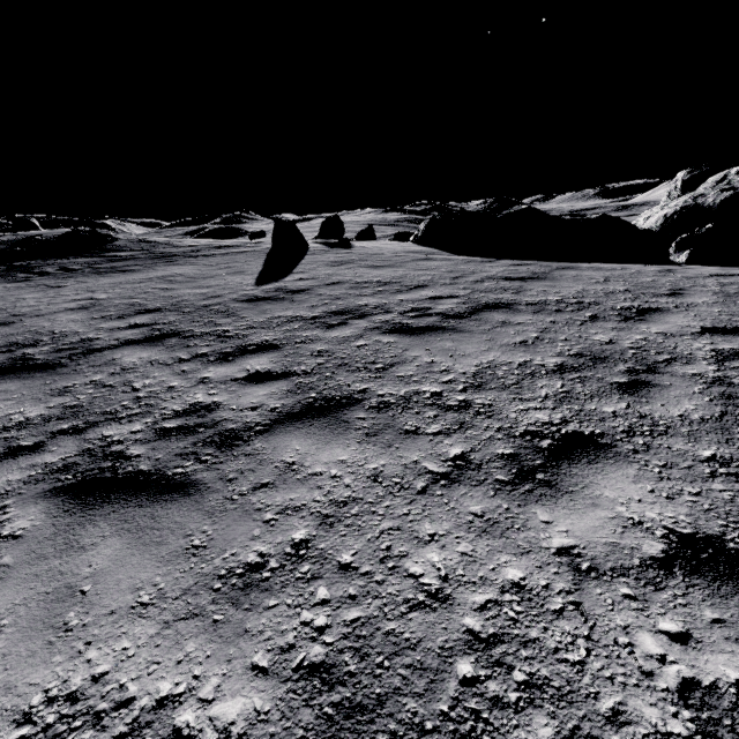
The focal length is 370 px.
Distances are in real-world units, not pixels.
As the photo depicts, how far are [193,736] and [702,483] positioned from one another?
309 cm

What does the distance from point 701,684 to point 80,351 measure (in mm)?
7520

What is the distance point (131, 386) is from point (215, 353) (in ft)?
3.76

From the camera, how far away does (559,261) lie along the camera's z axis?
12773 mm

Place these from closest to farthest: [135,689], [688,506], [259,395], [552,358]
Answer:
[135,689]
[688,506]
[259,395]
[552,358]

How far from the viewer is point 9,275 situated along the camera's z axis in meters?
14.2

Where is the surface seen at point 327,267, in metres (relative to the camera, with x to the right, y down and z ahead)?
(-1.28, -3.10, 11.20)

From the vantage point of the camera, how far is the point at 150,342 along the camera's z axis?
6.03 meters

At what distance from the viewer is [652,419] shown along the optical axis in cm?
308

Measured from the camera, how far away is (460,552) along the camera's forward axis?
2.08 m

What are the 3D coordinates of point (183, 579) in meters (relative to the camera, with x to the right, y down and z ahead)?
(-1.04, 1.17, 2.06)

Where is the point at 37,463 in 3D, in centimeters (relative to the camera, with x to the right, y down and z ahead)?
(-287, 81, 319)

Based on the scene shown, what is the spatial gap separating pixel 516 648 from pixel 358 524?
40.4 inches

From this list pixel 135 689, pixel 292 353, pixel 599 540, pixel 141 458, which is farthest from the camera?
pixel 292 353

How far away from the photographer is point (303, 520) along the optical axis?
2.38 m

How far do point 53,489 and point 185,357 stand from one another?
105 inches

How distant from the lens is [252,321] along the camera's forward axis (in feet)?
22.0

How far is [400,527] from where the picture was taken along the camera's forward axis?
89.4 inches

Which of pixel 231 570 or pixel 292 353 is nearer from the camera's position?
pixel 231 570

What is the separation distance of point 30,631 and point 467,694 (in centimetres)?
214

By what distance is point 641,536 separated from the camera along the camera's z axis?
2.08 meters

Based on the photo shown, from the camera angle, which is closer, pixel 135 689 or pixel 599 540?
pixel 135 689

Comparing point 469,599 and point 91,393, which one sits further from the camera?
point 91,393
